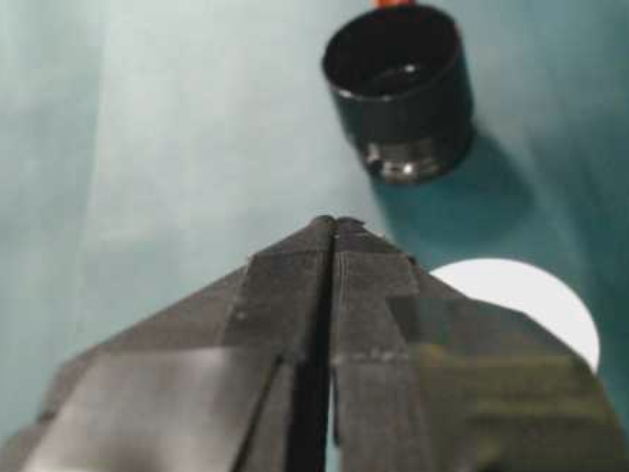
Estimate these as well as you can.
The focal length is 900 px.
The distance from the camera to pixel (578, 220) comes out to 42 cm.
The distance from the camera to pixel (63, 257) comes out to 51 cm.
The distance from the camera to pixel (578, 192) comes out to 43 cm.
The distance from the camera to pixel (26, 301) comes out to 50 cm.
The distance from the camera to pixel (198, 337) comes out to 8 cm.
The distance from the camera to pixel (156, 429) comes out to 6 cm.
The camera is separated from pixel (105, 48) by 63 cm.
From pixel (63, 257) to pixel (198, 337) it is 45 cm.
